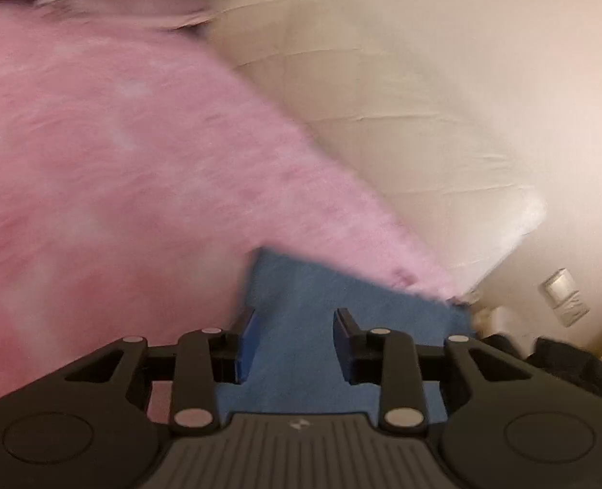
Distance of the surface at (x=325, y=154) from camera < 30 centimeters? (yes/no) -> no
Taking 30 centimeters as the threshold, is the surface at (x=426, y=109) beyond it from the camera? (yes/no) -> yes
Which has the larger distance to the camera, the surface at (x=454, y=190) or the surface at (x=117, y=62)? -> I'd go with the surface at (x=454, y=190).
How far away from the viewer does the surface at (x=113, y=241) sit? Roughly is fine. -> About 26 centimeters.
